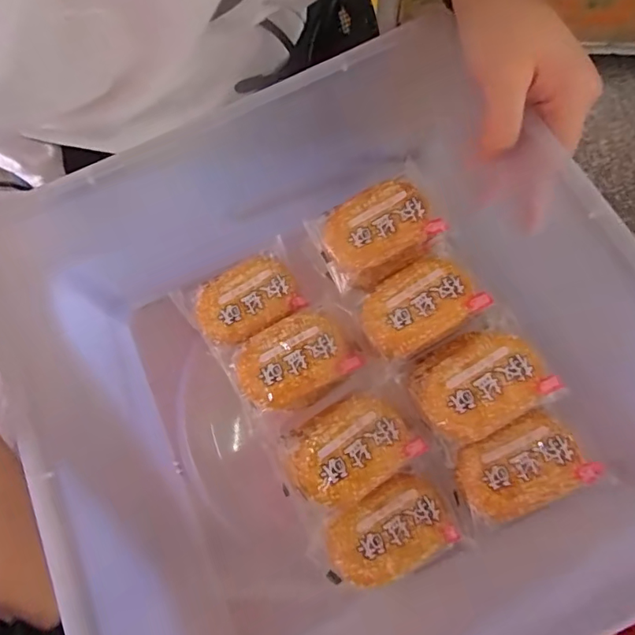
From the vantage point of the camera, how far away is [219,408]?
0.369 meters

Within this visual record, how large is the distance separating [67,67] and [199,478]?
26.1cm

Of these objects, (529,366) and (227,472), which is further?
(227,472)

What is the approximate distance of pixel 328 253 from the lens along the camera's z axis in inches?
13.85

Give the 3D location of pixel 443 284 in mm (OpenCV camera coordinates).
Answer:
(83, -22, 325)

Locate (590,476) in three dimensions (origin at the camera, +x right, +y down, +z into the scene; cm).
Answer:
(15.9, 9.2, 28.5)

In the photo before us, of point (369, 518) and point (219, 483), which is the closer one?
point (369, 518)

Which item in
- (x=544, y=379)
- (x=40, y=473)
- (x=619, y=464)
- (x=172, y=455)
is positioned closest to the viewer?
(x=40, y=473)

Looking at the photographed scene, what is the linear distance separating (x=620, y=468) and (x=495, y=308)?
0.118 m

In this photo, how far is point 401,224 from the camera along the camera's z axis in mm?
338

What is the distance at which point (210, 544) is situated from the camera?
1.055 feet

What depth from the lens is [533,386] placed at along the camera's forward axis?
297 mm

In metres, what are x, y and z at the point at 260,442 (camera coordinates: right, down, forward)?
(-0.043, 0.094, 0.367)

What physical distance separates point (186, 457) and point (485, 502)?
0.663ft

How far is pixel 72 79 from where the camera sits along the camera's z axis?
0.244 m

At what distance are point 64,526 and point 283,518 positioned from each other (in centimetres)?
16.4

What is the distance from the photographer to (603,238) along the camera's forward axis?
0.236 metres

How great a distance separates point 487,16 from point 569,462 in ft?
0.808

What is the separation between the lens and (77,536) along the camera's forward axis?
217 millimetres

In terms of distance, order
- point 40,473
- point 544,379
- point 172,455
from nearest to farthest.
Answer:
point 40,473, point 544,379, point 172,455

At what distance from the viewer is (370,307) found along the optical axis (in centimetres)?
33.5

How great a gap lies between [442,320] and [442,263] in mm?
40
